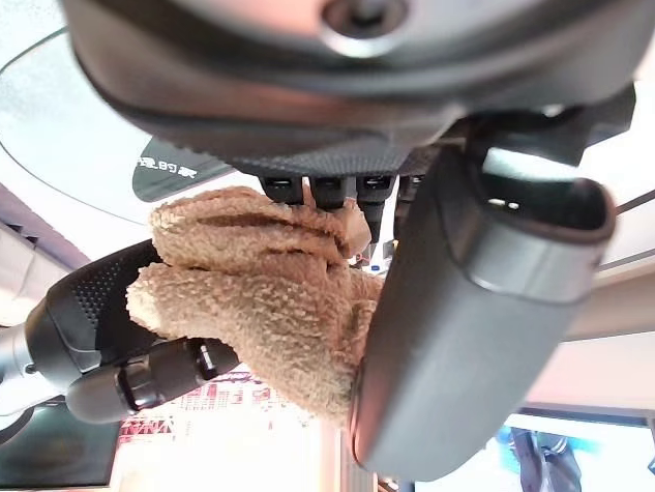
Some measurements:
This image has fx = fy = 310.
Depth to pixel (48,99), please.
approximately 42.2 cm
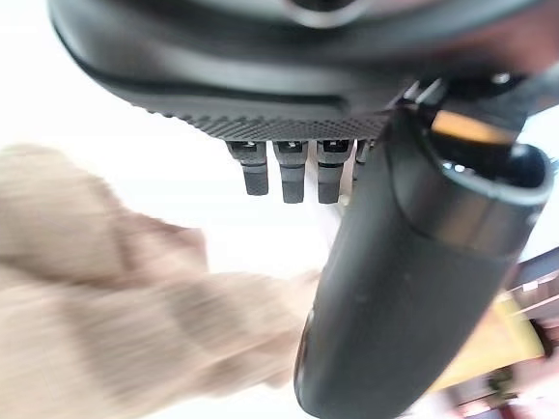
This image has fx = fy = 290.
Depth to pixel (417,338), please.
approximately 6.7 cm
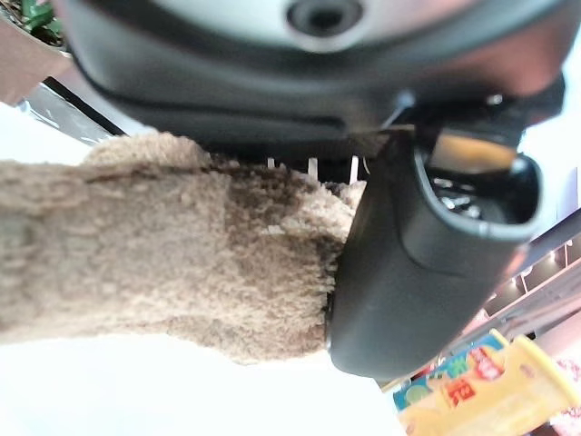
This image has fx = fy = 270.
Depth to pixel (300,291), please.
approximately 8.3 cm
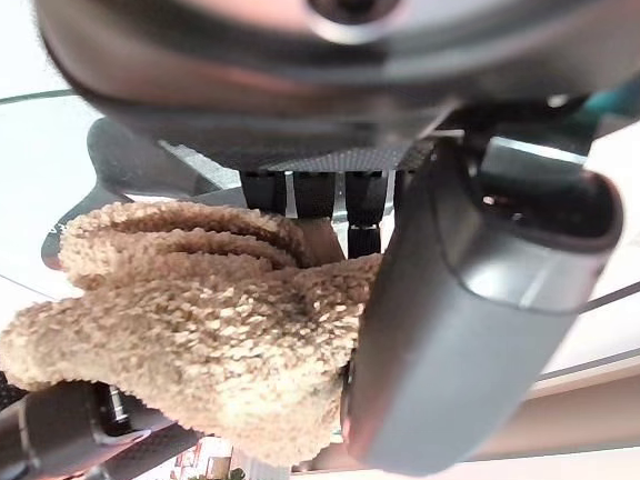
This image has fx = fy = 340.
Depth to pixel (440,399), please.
approximately 6.8 cm
